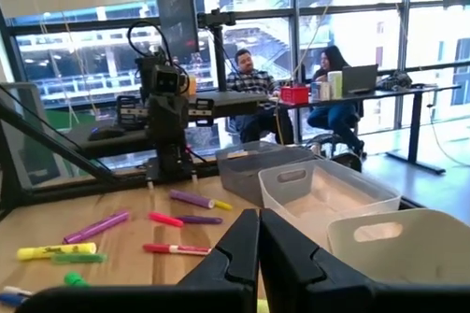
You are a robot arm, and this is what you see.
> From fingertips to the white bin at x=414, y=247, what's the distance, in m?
0.32 m
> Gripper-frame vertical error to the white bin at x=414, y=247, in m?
0.15 m down
